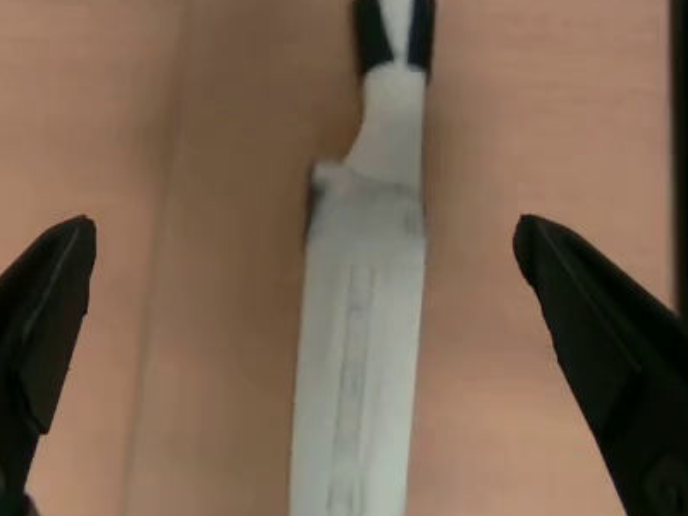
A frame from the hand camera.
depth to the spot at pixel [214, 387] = 20.9 centimeters
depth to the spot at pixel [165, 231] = 21.7 centimeters
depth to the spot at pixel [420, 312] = 21.0 centimeters
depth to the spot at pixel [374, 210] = 20.7 centimeters
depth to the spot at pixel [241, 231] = 21.9 centimeters
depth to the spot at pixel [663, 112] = 23.6 centimeters
